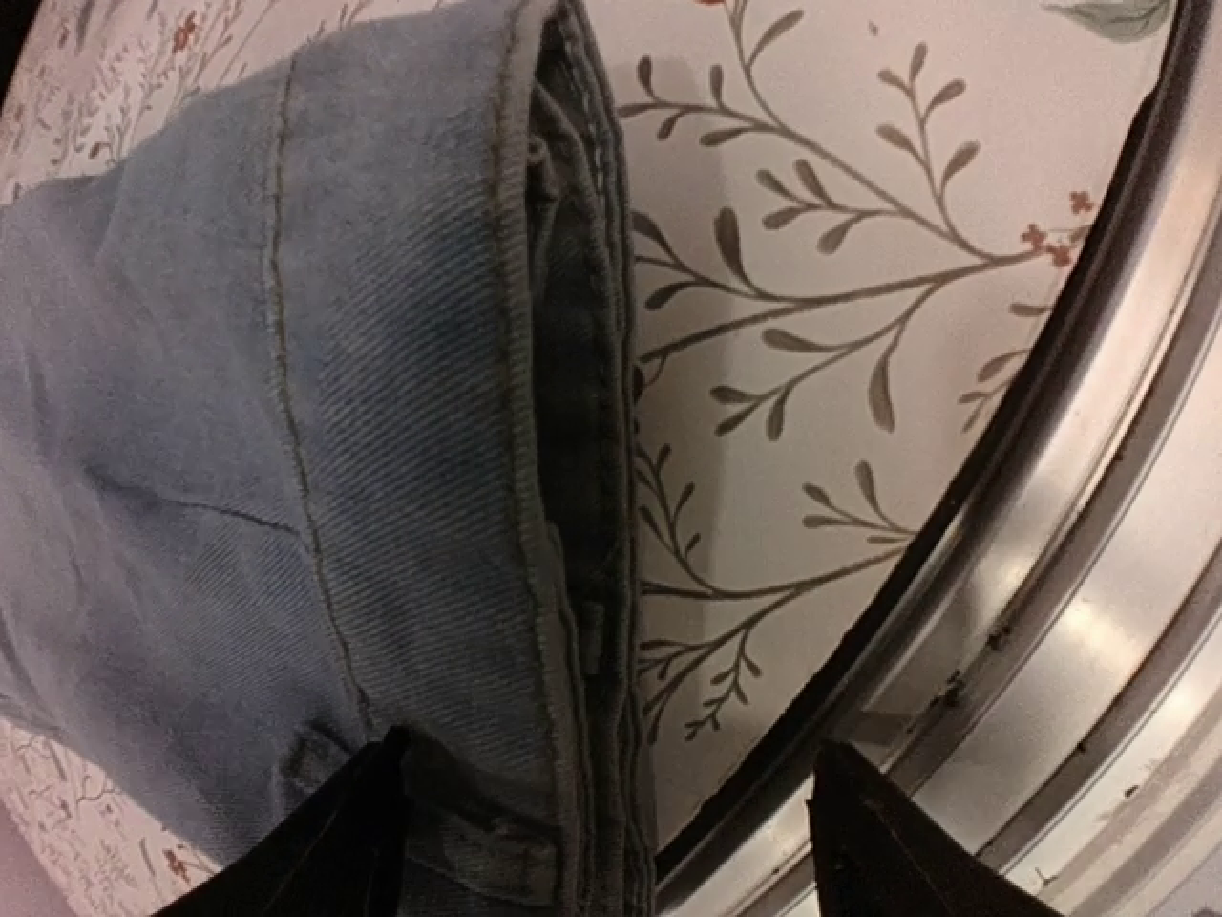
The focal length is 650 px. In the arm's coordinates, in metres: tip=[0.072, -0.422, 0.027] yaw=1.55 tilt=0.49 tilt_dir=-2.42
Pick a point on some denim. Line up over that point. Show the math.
Denim: at (316, 344)
Spot straight below the gripper: (607, 779)
Error right in the picture ≈ -0.032 m
Error up in the picture ≈ 0.066 m
Picture right, in the arm's axes = (cos(yaw), sin(yaw)) = (cos(1.55), sin(1.55)) = (0.021, 1.000)
Picture up, in the arm's axes = (-sin(yaw), cos(yaw)) = (-1.000, 0.021)
Move = error right × picture right + error up × picture up = -0.032 × (0.021, 1.000) + 0.066 × (-1.000, 0.021) = (-0.067, -0.031) m
Target = tip + move = (0.072, -0.422) + (-0.067, -0.031) = (0.005, -0.453) m
Length of the move = √((-0.067)² + (-0.031)²) = 0.074 m
Already lined up (within 0.02 m)? 0.074 ≥ 0.02, so no
